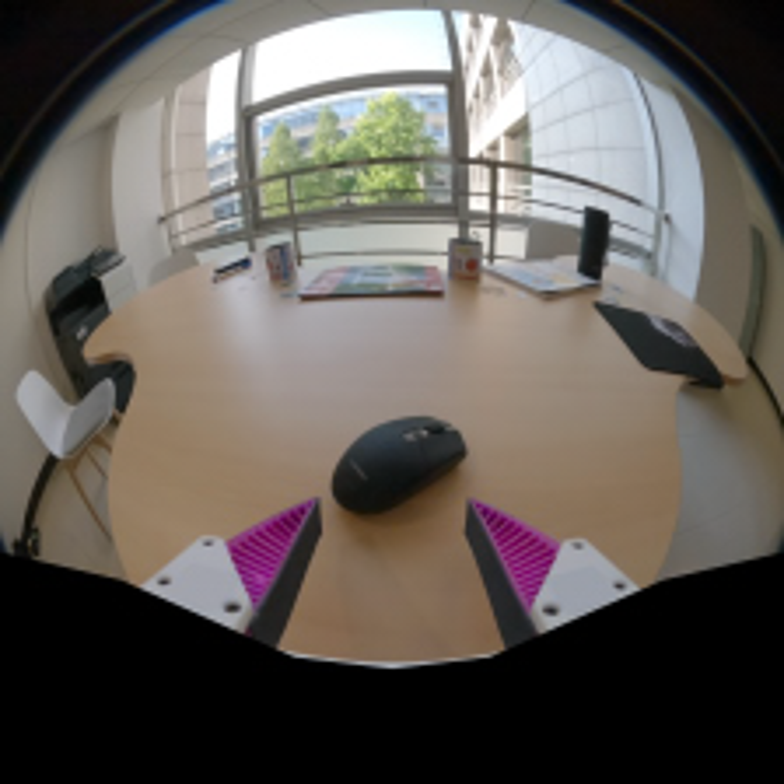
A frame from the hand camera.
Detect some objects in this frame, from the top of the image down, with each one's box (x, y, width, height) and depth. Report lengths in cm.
- white chair: [525, 217, 56, 42], 128.1 cm
- white chair: [147, 248, 53, 39], 132.9 cm
- open paper booklet: [486, 262, 116, 32], 60.0 cm
- colorful magazine: [298, 266, 146, 35], 60.6 cm
- black computer mouse: [332, 416, 134, 98], 20.7 cm

